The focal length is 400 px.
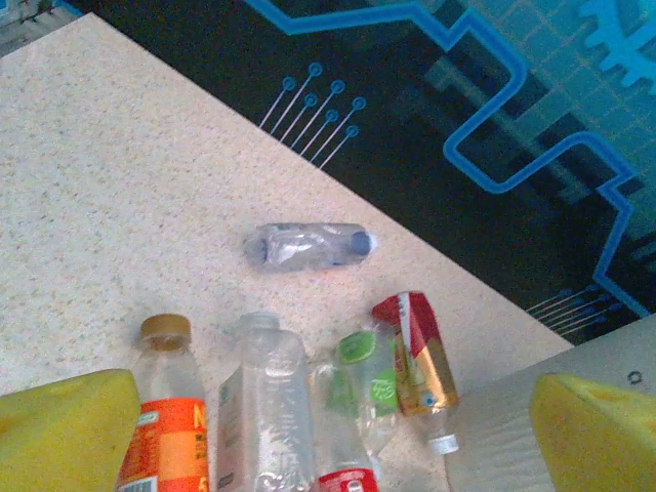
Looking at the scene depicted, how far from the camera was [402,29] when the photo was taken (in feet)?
1.55

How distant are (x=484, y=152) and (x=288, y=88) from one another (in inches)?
11.40

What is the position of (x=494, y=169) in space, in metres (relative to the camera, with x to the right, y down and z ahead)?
(0.244, -0.111, 0.582)

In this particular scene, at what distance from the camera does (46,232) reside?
1.135 ft

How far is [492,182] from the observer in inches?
23.53

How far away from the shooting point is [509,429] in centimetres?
40.1

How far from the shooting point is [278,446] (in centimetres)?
28.1

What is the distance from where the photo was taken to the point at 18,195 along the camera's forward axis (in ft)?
1.14

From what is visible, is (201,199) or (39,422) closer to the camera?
(39,422)

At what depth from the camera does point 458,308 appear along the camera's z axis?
0.66 m

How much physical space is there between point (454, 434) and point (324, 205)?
342 millimetres

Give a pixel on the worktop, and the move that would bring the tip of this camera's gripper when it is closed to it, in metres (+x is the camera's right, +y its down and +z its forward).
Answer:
(123, 185), offset (-0.215, -0.097, 0.321)

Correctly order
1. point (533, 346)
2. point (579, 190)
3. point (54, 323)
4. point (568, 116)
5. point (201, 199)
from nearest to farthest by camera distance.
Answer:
point (54, 323) → point (201, 199) → point (568, 116) → point (579, 190) → point (533, 346)

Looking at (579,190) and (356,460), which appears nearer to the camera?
(356,460)

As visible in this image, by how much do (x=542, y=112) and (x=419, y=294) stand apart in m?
0.29

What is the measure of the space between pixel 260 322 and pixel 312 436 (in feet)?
0.34

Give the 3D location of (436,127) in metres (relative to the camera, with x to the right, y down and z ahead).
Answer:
(0.150, -0.164, 0.553)

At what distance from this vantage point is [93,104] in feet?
1.46
